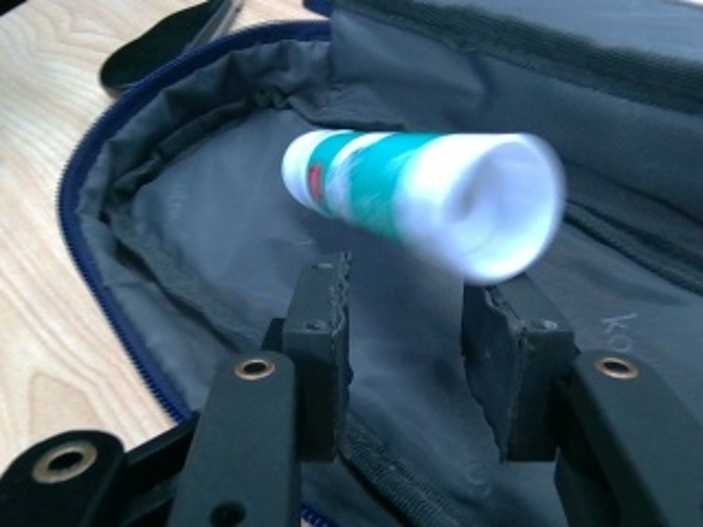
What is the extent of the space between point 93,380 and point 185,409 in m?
0.093

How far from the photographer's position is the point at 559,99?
0.421ft

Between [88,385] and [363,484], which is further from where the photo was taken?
[88,385]

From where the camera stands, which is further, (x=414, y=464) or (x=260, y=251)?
(x=260, y=251)

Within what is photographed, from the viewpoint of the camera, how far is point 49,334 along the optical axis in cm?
17.7

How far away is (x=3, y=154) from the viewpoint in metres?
0.254

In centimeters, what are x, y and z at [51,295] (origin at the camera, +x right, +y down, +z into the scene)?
(-11.6, 1.2, 18.8)

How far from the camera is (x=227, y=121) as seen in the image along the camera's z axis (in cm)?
19.6

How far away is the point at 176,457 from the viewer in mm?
68

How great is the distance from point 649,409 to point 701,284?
80mm

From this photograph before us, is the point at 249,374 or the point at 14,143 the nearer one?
the point at 249,374

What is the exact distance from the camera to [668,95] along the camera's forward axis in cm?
10.7

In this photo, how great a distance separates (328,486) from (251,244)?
85 millimetres

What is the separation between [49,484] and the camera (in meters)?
0.054

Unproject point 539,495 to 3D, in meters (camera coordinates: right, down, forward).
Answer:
(0.039, 0.048, 0.097)

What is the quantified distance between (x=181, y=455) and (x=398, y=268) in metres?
0.089

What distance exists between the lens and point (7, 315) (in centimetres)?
18.8
